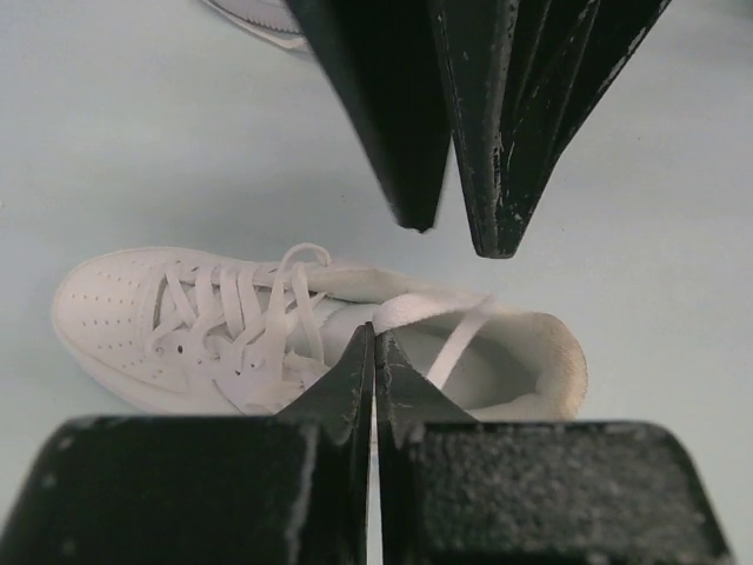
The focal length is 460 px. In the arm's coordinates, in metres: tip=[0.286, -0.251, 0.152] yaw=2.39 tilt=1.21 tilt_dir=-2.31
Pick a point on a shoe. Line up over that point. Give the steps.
Shoe: pixel (184, 330)
Spot straight below the gripper: (388, 388)
Gap right in the image: about -0.095 m
Gap up in the image: about 0.019 m
Image right, in the arm's axes = (cos(yaw), sin(yaw)) = (cos(2.39), sin(2.39)) = (-0.731, 0.683)
Image up, in the arm's axes = (-sin(yaw), cos(yaw)) = (-0.683, -0.731)
Move = gap right * image right + gap up * image up = -0.095 * (-0.731, 0.683) + 0.019 * (-0.683, -0.731) = (0.056, -0.079) m
Goal = tip + move = (0.286, -0.251) + (0.056, -0.079) = (0.342, -0.330) m
Length of the move = sqrt(0.056^2 + (-0.079)^2) = 0.097 m
Already lined up (within 0.02 m)? 0.097 >= 0.02, so no
